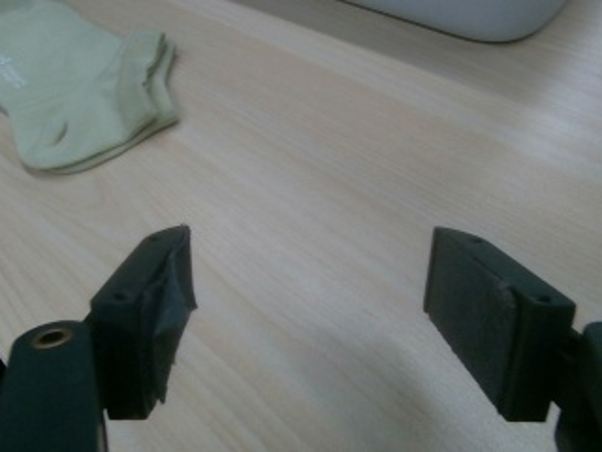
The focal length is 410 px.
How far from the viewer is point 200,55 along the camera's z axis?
0.229 meters

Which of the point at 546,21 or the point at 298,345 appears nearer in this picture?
the point at 298,345

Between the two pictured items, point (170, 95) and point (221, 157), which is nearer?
point (221, 157)

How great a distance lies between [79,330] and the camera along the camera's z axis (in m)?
0.061

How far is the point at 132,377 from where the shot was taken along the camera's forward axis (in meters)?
0.064

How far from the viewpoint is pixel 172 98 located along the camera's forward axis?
210 mm

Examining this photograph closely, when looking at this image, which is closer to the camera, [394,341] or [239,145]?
[394,341]

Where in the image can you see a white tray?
[465, 14]

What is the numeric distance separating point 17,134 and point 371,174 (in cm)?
18.3

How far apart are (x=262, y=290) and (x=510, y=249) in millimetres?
89

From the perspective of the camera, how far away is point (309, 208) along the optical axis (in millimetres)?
165

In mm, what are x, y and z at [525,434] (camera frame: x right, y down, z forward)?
(61, 56, 115)

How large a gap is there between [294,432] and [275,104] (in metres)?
0.145

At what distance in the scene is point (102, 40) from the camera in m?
0.247

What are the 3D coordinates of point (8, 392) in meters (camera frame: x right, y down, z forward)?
(-0.038, 0.022, 0.050)

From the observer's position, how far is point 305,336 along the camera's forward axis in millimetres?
137

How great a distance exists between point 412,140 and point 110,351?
153 mm

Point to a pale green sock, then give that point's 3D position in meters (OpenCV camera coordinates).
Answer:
(64, 96), at (-0.132, -0.072, 0.218)

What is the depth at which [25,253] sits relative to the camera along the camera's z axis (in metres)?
0.163
